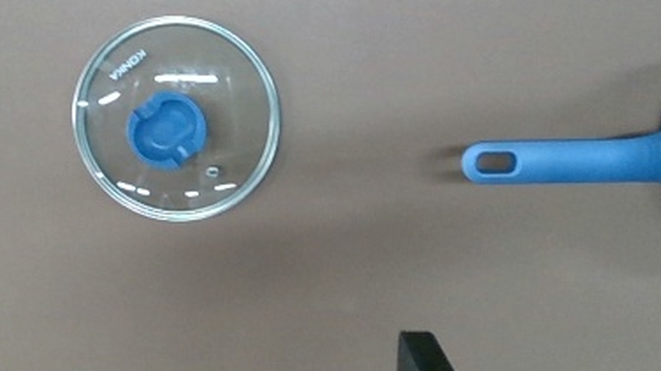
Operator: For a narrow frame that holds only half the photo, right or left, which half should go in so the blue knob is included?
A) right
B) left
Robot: B
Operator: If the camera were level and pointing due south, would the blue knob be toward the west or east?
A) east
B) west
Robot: A
